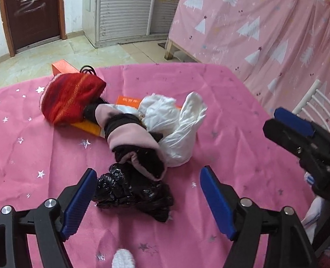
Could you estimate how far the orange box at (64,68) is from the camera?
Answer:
Approximately 0.20 meters.
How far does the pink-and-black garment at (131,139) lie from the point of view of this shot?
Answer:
Approximately 0.12 meters.
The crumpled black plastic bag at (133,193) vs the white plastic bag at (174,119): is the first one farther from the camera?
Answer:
Nope.
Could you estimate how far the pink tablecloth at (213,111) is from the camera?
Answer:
Approximately 0.25 meters.
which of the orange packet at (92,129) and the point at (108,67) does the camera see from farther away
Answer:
The point at (108,67).
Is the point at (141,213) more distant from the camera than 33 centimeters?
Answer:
Nope.
